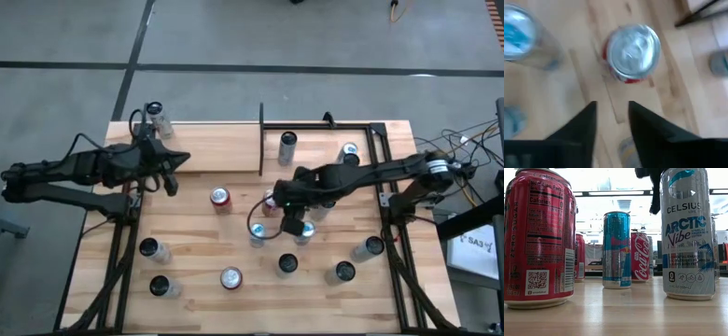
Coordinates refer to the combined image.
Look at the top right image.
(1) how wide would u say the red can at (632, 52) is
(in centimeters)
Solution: Approximately 5.7cm.
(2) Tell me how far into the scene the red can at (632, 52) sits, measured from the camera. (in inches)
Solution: Approximately 6.1in.
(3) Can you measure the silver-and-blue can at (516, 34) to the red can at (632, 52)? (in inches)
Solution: Approximately 4.4in.
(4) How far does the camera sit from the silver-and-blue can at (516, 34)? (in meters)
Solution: Approximately 0.140m.
